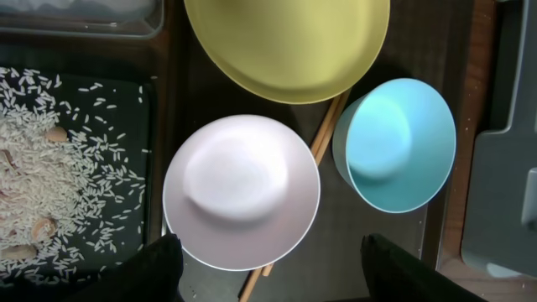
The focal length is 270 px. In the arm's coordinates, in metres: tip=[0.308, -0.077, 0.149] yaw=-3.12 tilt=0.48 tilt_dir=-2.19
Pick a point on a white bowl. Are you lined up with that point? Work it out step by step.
White bowl: at (243, 184)
Where the gripper would land: (217, 176)
Gap right in the picture ≈ 0.024 m
Gap up in the picture ≈ -0.008 m
Picture right, in the arm's axes = (cos(yaw), sin(yaw)) = (cos(-3.12), sin(-3.12)) = (-1.000, -0.022)
Picture up, in the arm's axes = (-sin(yaw), cos(yaw)) = (0.022, -1.000)
Move = gap right × picture right + gap up × picture up = 0.024 × (-1.000, -0.022) + (-0.008) × (0.022, -1.000) = (-0.024, 0.007) m
Goal = tip + move = (0.308, -0.077) + (-0.024, 0.007) = (0.284, -0.070) m
Distance to move = √((-0.024)² + 0.007²) = 0.025 m
Lined up (within 0.02 m)? 0.025 ≥ 0.02, so no
